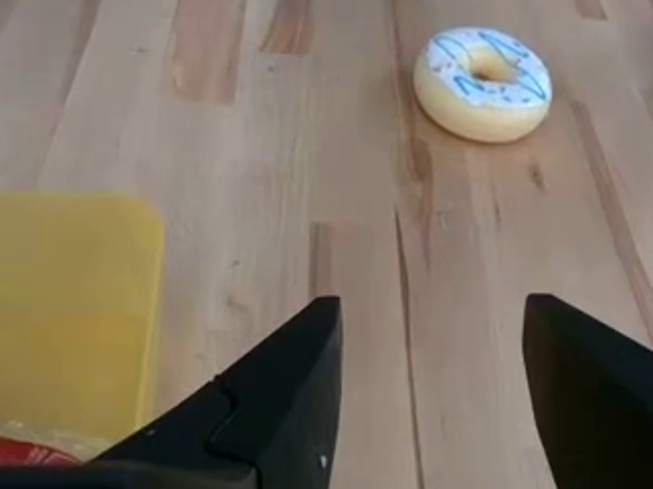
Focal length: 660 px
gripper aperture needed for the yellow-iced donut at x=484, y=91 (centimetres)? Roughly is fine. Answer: roughly 8 centimetres
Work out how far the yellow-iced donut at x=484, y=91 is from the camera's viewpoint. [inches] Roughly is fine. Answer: roughly 14 inches
